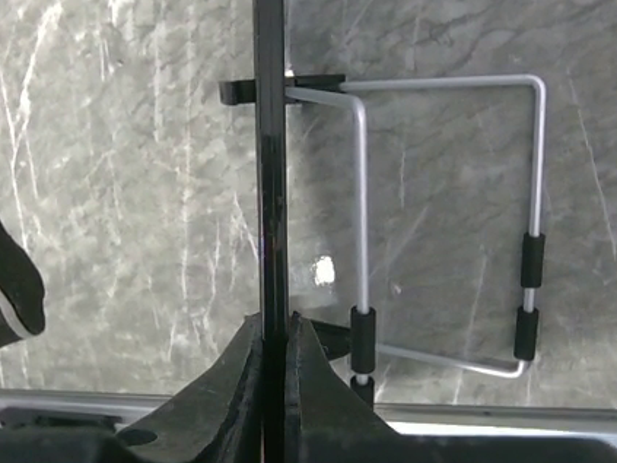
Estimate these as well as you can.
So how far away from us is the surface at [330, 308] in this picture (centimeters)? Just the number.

36

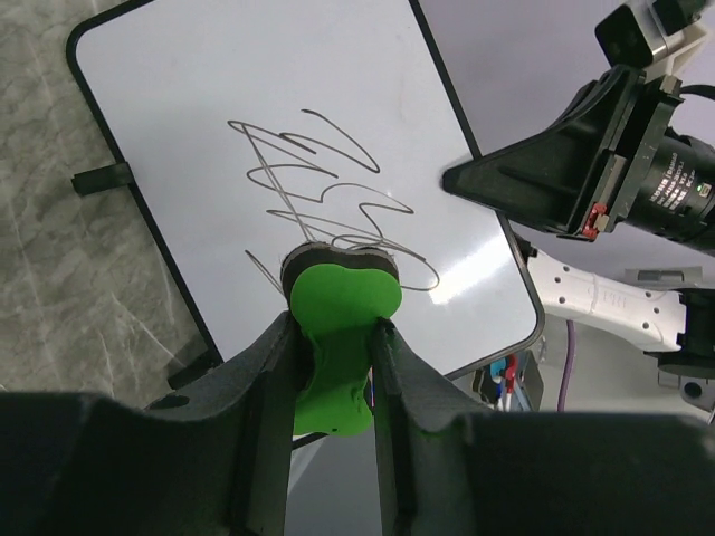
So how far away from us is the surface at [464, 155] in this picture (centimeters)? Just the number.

28

